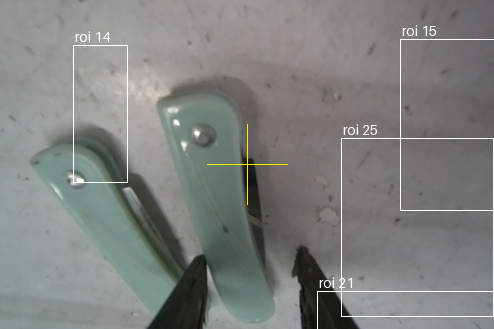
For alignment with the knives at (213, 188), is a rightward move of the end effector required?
No
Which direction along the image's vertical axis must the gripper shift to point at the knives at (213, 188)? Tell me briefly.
Up from the camera's view.
